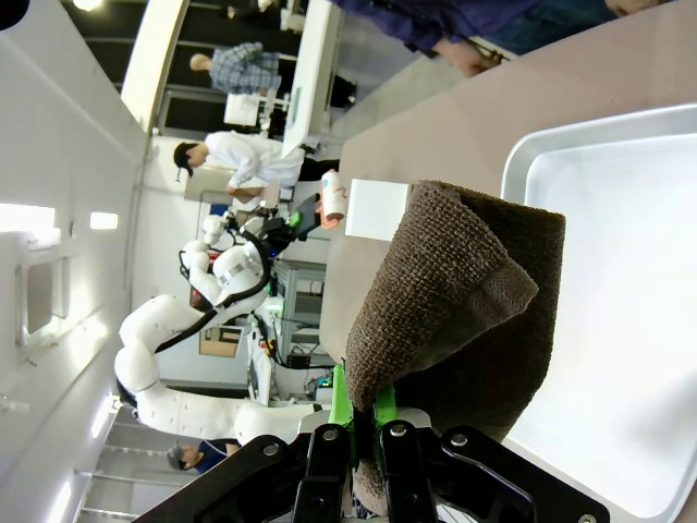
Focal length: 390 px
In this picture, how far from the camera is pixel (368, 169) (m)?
About 0.92 m.
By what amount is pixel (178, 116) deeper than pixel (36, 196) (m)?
About 3.24 m.
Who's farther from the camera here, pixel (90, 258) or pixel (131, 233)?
Pixel (131, 233).
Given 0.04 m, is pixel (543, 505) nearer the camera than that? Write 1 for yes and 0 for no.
0
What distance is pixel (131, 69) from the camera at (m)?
About 4.63 m.
